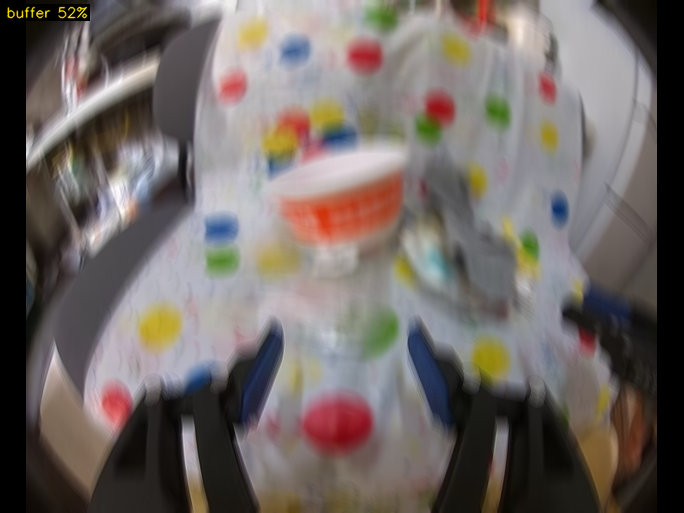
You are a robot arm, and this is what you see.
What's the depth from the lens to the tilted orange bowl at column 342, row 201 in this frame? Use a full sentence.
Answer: In camera coordinates, the tilted orange bowl at column 342, row 201 has a depth of 0.180 meters.
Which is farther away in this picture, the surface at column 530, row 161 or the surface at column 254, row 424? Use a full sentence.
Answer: As for the surface at column 530, row 161 and the surface at column 254, row 424, the farther away is the surface at column 530, row 161.
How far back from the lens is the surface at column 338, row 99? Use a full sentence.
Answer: In this image, the depth of the surface at column 338, row 99 is roughly 0.264 meters.
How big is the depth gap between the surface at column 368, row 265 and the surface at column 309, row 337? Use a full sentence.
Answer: Relative to the camera, the surface at column 368, row 265 is deeper than the surface at column 309, row 337 by 0.063 meters.
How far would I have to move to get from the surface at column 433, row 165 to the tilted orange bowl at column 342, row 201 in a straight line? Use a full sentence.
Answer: As the crow flies, the surface at column 433, row 165 to the tilted orange bowl at column 342, row 201 is 0.176 meters.
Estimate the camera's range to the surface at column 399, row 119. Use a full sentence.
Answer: The distance from the camera to the surface at column 399, row 119 is 0.284 meters.
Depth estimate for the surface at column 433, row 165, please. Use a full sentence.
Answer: The camera is separated from the surface at column 433, row 165 by 0.279 meters.
